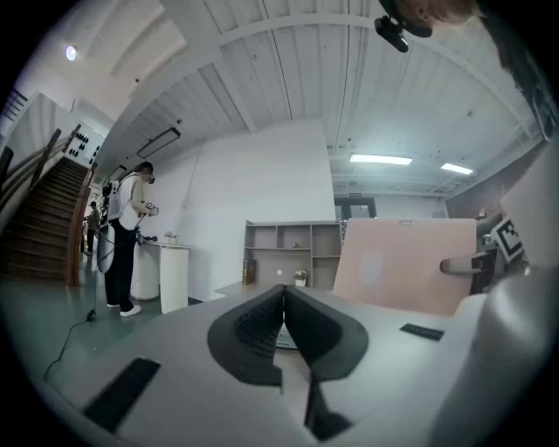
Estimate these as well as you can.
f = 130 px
How far is point 280,202 from where the picture was taken? (in metres)
1.4 meters

How far do you reckon point 245,175 is from point 276,147? (in metres)
0.5 meters

Distance between point 252,215 and point 280,202 please
(in metres)
0.3 meters

How far are point 175,217 and point 349,122 from each other? (in metres)
3.0 meters

